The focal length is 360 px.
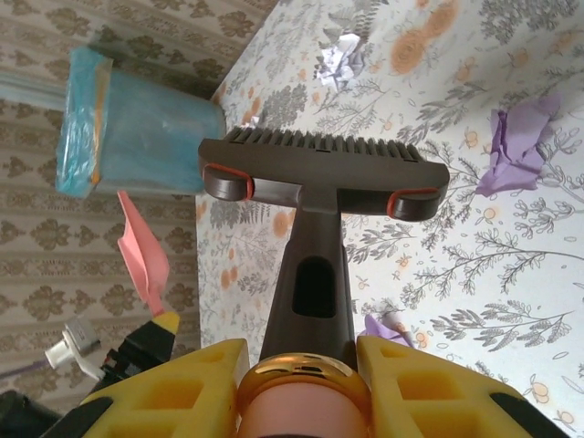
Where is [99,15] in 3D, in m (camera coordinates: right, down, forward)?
(-0.359, -0.374, 0.649)

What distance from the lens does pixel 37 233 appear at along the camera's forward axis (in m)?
0.729

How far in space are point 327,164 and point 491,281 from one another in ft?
0.612

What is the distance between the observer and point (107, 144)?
0.603 m

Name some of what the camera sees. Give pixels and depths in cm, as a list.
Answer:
- brush (324, 173): 18.5 cm

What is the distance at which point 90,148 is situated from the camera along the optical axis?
585 mm

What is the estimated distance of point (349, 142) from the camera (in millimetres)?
226

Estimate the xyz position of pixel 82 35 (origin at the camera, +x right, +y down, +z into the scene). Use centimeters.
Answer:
(-41.3, -35.7, 68.5)

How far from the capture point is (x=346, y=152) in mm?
206

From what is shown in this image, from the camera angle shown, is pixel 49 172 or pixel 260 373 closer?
pixel 260 373

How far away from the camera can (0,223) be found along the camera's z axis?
0.699 metres

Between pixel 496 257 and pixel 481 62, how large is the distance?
0.551ft

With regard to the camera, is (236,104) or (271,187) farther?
(236,104)

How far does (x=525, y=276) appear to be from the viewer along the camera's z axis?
0.870 feet

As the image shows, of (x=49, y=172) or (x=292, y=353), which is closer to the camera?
(x=292, y=353)

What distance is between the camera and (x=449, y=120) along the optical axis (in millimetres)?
327

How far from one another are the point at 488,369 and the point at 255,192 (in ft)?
0.790

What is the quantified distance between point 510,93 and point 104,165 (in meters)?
0.609
